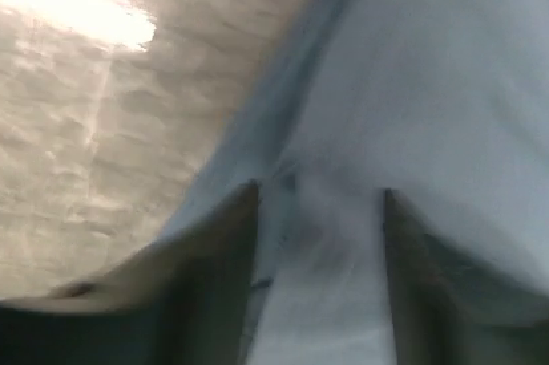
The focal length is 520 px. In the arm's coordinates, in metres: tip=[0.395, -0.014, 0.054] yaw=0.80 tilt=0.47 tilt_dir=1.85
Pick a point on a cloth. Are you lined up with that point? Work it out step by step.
Cloth: pixel (468, 69)
Where the gripper would land: (298, 136)
Gap right in the image ≈ 0.061 m
Gap up in the image ≈ 0.022 m
Image right, in the arm's axes = (cos(yaw), sin(yaw)) = (cos(0.80), sin(0.80)) = (0.697, 0.717)
Image up, in the arm's axes = (-sin(yaw), cos(yaw)) = (-0.717, 0.697)
Move = gap right × image right + gap up × image up = 0.061 × (0.697, 0.717) + 0.022 × (-0.717, 0.697) = (0.027, 0.059) m
Target = tip + move = (0.395, -0.014) + (0.027, 0.059) = (0.422, 0.045) m
Length of the move = √(0.027² + 0.059²) = 0.065 m
Lined up (within 0.02 m)? 0.065 ≥ 0.02, so no
